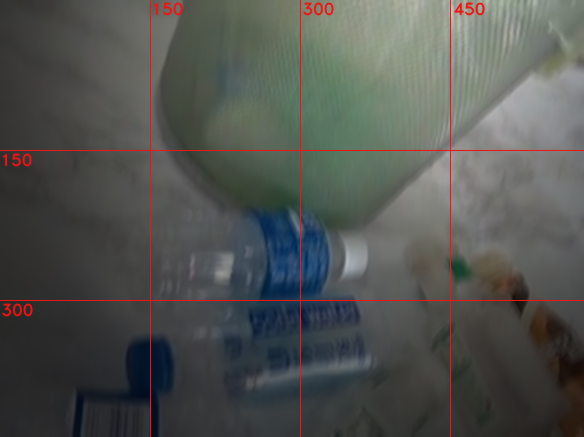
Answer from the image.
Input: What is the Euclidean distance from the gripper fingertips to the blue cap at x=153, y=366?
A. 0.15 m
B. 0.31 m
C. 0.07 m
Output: B
